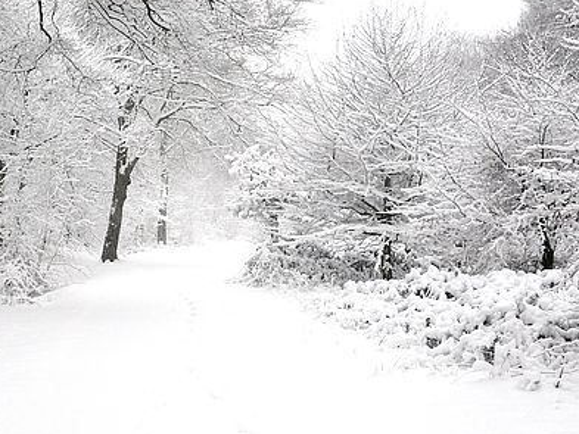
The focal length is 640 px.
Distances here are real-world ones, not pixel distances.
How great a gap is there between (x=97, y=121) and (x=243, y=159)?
428 centimetres

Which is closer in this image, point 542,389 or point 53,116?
point 542,389

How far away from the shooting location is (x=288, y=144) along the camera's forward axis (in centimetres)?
1429

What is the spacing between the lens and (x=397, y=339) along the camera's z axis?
6.74 metres

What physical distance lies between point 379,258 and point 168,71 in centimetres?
569

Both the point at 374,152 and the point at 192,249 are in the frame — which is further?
the point at 192,249

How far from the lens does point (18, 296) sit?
1043cm

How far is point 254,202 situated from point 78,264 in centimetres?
512

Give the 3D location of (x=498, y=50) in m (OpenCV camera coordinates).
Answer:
(7.40, -5.92, 24.90)

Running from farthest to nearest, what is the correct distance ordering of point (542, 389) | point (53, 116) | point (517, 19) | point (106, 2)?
point (517, 19) → point (53, 116) → point (106, 2) → point (542, 389)

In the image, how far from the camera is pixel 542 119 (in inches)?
421

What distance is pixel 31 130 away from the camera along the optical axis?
41.8ft

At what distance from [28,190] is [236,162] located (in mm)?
4901

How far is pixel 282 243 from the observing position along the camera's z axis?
13.7 m

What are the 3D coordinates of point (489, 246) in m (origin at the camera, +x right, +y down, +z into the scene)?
(3.23, 0.53, 10.98)

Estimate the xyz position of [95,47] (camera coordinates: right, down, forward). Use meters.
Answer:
(-4.99, -4.26, 16.12)

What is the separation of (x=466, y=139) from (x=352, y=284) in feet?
10.5

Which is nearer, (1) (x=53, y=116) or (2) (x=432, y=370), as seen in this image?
(2) (x=432, y=370)

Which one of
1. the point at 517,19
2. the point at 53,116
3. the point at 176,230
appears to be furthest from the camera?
the point at 176,230

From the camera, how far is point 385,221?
13389 millimetres

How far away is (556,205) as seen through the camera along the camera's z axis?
5522 mm

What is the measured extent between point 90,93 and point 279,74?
4.40 m

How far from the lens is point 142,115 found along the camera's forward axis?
2029 centimetres
